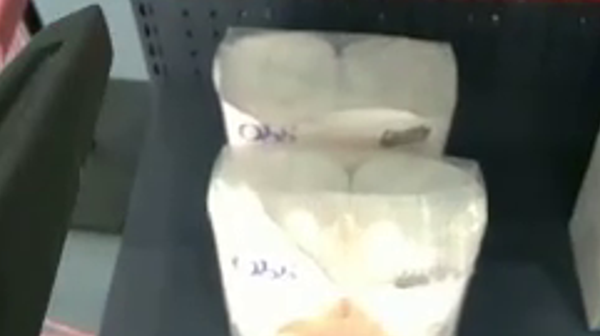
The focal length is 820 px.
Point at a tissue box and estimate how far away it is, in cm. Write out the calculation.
Location: (349, 227)
Endpoints: (221, 257), (472, 271)
Size in pixels = √((472 - 221)² + (271 - 257)²) = 251 px
Physical size ≈ 15.7 cm
Depth = focal length · physical size / size in pixels = 820 · 15.7 / 251 = 51.3 cm
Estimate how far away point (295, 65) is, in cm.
57.5
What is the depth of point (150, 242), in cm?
66.6
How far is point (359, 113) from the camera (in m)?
0.556
